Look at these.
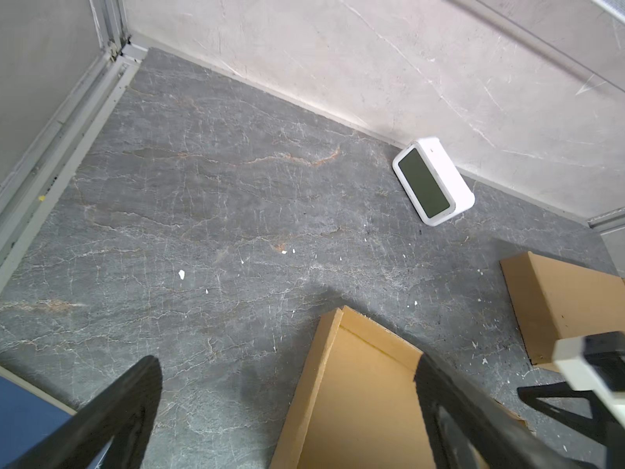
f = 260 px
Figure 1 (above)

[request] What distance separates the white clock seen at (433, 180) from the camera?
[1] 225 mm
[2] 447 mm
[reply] 2
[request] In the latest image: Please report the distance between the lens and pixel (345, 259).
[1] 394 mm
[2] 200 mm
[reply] 1
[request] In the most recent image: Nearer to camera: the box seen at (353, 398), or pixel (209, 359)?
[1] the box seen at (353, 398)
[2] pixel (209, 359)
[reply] 2
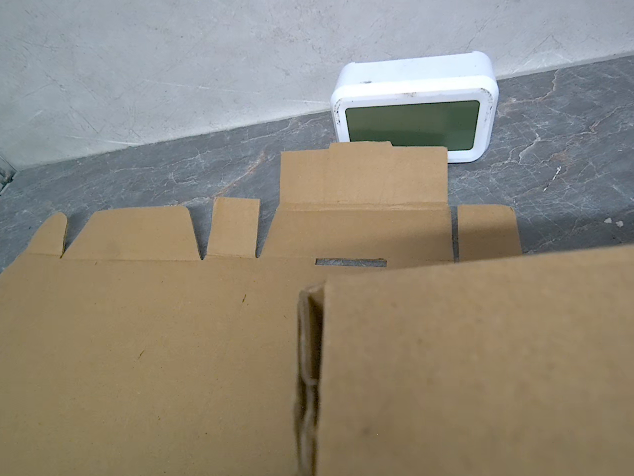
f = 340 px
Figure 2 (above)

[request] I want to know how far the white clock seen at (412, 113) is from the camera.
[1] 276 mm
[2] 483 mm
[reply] 1
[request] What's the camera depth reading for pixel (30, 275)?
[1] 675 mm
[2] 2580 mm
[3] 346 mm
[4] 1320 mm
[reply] 3
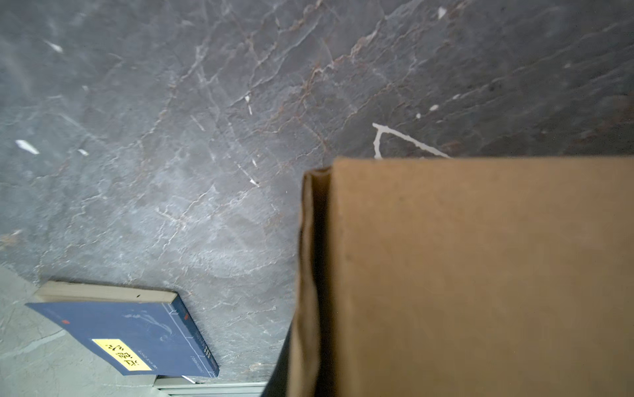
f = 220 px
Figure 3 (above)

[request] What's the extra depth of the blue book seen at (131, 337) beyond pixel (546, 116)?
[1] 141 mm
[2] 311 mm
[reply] 1
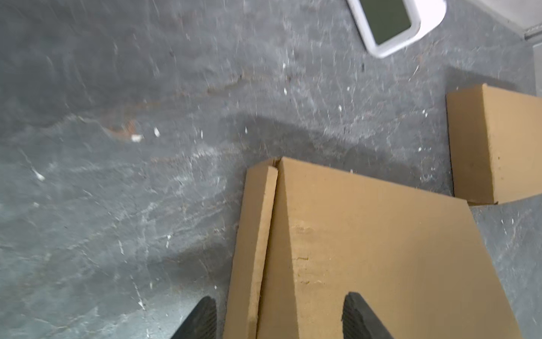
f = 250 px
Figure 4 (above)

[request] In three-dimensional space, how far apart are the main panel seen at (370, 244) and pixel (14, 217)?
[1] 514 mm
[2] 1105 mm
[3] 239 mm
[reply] 3
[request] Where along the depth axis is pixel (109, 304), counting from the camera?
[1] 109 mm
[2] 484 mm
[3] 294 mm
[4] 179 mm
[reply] 4
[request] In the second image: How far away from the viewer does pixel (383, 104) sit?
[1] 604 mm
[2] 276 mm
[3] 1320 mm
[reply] 2
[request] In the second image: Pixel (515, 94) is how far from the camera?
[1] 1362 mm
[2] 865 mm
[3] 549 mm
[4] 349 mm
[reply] 4
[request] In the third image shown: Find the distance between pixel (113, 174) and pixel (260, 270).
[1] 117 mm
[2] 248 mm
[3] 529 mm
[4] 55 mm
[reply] 1
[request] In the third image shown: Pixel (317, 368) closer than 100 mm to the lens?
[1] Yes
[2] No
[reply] 1
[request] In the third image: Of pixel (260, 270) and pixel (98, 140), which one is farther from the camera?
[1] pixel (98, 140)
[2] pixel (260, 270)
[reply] 2
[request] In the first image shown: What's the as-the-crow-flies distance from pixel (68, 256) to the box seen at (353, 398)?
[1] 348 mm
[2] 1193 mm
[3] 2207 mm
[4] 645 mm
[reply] 1
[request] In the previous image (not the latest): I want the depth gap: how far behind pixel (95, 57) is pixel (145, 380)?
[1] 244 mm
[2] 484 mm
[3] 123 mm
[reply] 1
